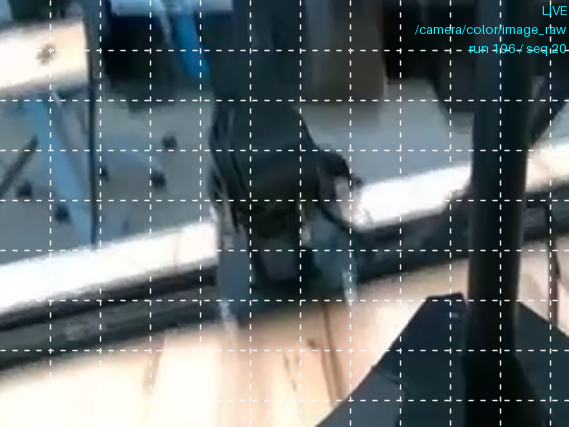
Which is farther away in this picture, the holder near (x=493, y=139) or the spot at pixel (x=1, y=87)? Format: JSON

{"result": "spot at pixel (x=1, y=87)"}

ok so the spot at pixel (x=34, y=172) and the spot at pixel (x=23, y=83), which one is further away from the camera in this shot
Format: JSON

{"result": "spot at pixel (x=34, y=172)"}

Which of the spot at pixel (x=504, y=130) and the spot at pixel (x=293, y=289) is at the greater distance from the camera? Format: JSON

{"result": "spot at pixel (x=293, y=289)"}

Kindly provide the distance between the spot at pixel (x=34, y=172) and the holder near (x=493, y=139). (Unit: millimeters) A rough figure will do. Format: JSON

{"result_mm": 3508}

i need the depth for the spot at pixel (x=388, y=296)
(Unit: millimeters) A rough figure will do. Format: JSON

{"result_mm": 586}

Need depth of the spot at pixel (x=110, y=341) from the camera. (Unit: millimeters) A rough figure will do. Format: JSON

{"result_mm": 626}

